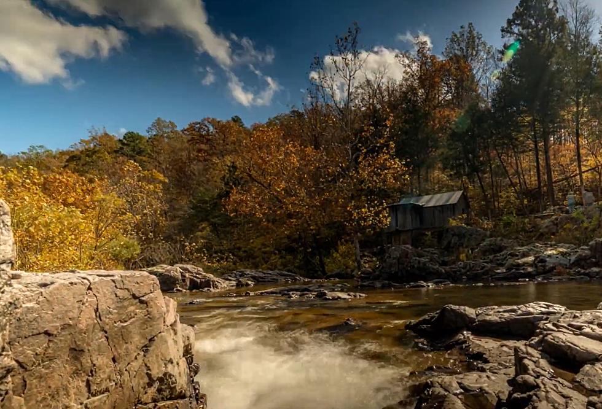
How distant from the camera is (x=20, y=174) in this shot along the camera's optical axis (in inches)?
461

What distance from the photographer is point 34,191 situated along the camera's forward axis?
1105 centimetres

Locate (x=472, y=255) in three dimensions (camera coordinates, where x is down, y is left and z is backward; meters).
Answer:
(3.51, -11.89, -25.67)

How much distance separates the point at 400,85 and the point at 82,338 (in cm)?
4185

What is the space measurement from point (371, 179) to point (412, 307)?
578 inches

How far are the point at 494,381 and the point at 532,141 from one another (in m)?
36.4

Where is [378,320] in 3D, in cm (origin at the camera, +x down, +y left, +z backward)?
(341, -226, -1086)

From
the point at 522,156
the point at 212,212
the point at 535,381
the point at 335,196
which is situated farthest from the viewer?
the point at 522,156

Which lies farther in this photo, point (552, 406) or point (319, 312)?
point (319, 312)

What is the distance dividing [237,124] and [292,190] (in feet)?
92.7

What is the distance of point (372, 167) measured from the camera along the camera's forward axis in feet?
85.0

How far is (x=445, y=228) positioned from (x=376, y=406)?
27.1 m

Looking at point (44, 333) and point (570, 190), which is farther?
point (570, 190)

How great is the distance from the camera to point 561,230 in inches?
1022

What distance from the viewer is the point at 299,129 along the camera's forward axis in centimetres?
3522

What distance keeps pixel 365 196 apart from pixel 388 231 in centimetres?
598

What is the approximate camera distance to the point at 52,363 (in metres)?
4.23

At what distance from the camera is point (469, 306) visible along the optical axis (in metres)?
12.1

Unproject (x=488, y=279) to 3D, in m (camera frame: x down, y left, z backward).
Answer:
(4.12, -10.37, -20.48)

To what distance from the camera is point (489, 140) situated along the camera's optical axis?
120 ft

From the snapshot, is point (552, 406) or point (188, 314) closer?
point (552, 406)

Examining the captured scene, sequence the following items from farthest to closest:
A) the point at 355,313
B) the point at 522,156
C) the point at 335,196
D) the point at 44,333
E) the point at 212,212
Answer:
the point at 522,156
the point at 212,212
the point at 335,196
the point at 355,313
the point at 44,333

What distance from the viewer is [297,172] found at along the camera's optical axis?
28.5 metres
